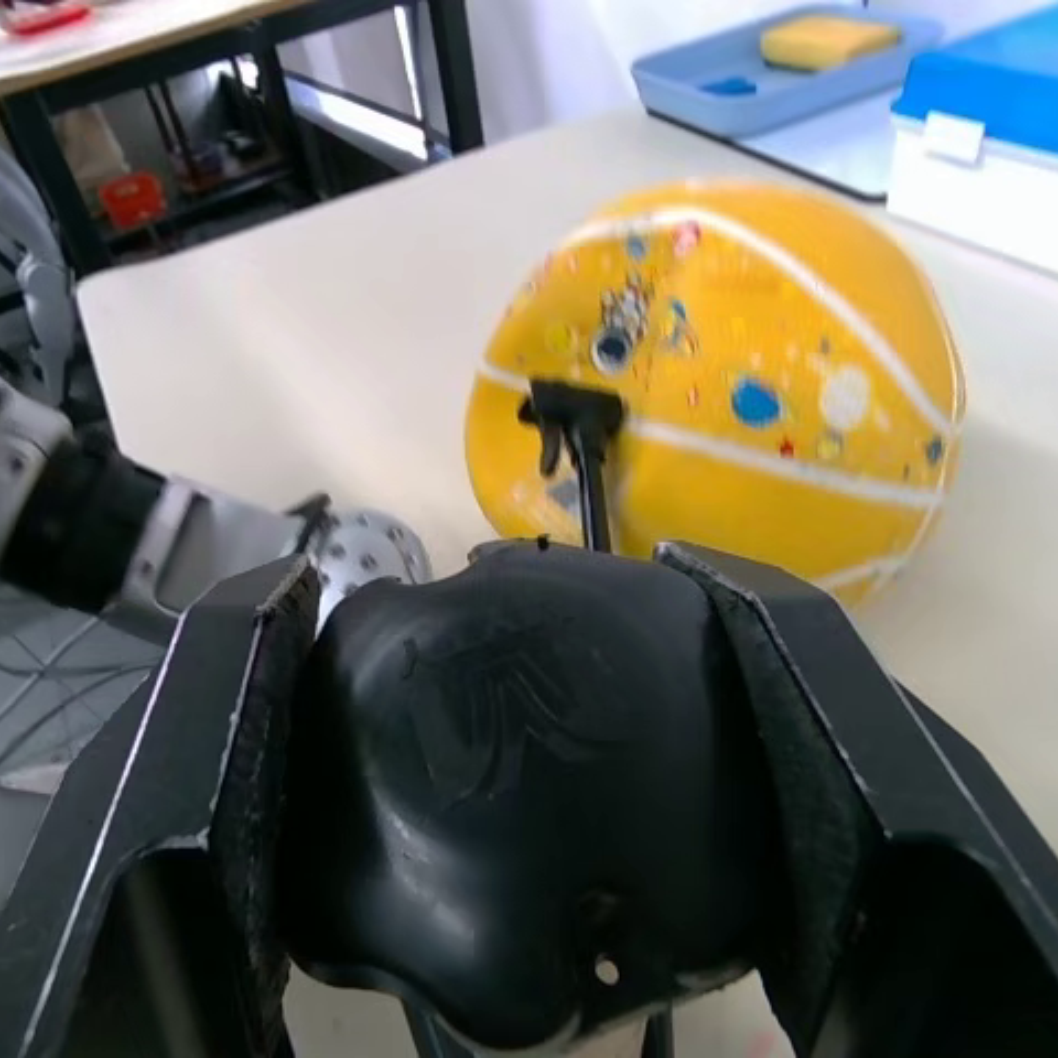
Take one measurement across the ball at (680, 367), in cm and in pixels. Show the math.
Physical size: about 15.8 cm
Opposite edges: (496, 332), (959, 422)
Size in the image = sqrt((959 - 496)^2 + (422 - 332)^2) = 472 px
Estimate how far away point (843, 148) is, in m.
0.66
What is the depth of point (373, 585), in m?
0.09
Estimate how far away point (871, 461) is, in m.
0.25
